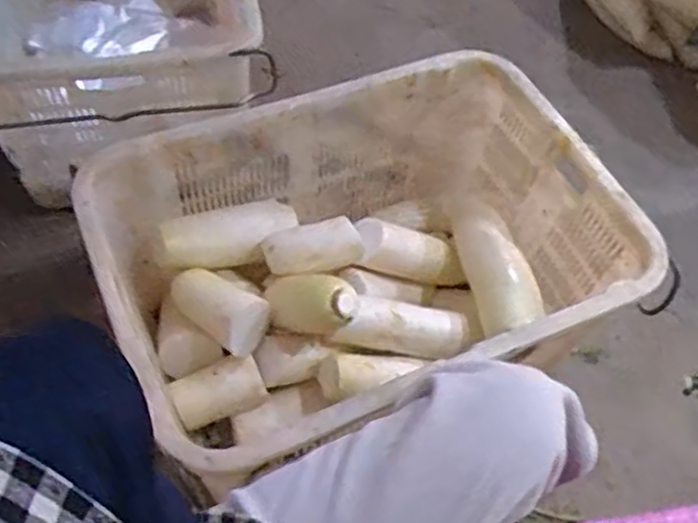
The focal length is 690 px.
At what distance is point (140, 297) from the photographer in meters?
1.085

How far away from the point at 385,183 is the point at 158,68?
42.9 cm

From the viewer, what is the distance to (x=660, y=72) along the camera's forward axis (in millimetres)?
1494

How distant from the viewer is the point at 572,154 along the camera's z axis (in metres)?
0.981

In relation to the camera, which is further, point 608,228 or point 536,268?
point 536,268

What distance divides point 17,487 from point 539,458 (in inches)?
17.70

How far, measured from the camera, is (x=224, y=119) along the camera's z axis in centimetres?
95.9

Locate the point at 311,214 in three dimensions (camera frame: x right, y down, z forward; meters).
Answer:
(-0.066, -0.082, 1.207)

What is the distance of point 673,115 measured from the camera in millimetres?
1464

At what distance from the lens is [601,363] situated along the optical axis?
1.164 m

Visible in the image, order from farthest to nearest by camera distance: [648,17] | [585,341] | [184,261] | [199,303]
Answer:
[648,17]
[585,341]
[184,261]
[199,303]

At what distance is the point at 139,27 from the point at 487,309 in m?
0.889

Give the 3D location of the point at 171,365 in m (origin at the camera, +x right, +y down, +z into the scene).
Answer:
(-0.256, 0.149, 0.995)

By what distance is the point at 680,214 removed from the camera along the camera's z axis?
135.7 cm

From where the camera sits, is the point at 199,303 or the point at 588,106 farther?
the point at 588,106

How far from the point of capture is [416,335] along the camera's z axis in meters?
1.014

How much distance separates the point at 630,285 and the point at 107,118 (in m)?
0.802

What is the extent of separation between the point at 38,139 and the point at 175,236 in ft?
1.031

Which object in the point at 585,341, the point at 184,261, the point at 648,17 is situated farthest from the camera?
the point at 648,17

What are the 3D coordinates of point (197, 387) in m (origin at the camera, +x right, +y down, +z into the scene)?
(-0.210, 0.175, 0.962)

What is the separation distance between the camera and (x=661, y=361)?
1.197m

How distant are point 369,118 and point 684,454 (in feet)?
2.366

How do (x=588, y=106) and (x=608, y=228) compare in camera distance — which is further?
(x=588, y=106)
